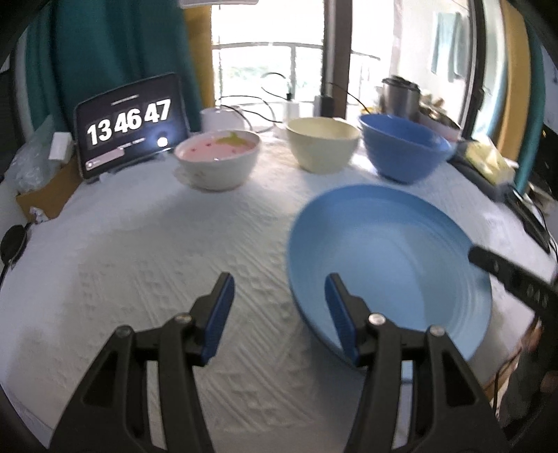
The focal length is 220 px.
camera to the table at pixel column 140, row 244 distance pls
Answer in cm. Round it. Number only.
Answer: 20
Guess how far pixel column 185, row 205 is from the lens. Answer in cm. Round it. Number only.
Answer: 25
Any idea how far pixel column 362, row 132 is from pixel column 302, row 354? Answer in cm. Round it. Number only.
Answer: 30
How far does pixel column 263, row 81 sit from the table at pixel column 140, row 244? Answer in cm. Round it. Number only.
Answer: 197
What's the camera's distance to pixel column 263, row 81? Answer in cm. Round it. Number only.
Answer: 164
